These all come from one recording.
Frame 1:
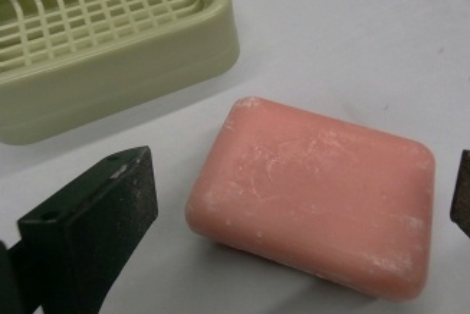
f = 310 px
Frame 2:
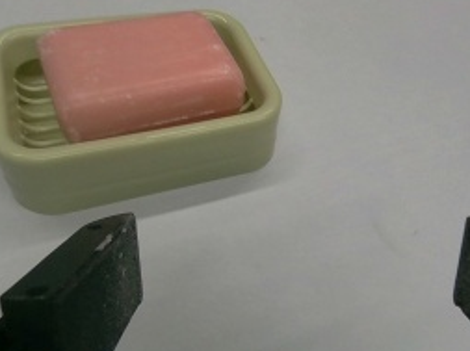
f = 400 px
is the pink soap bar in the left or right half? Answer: left
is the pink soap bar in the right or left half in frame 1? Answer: right
